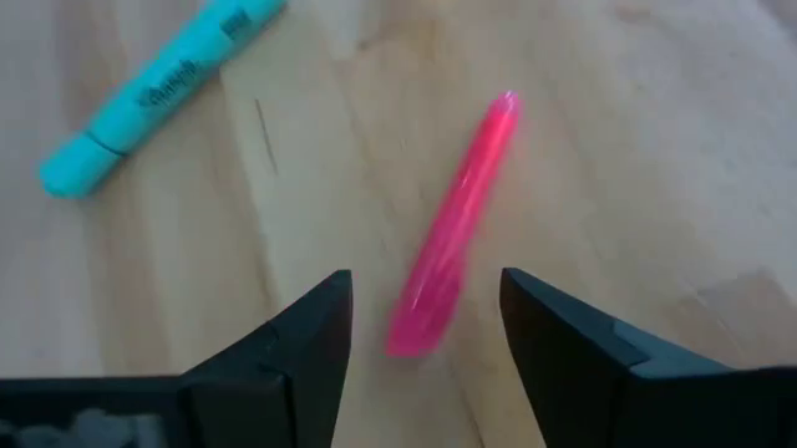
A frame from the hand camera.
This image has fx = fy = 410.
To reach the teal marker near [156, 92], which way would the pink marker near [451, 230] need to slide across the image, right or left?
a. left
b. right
a.

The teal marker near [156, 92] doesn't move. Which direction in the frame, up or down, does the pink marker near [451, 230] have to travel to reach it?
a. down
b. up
b.

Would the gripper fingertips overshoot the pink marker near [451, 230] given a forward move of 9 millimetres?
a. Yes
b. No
b.

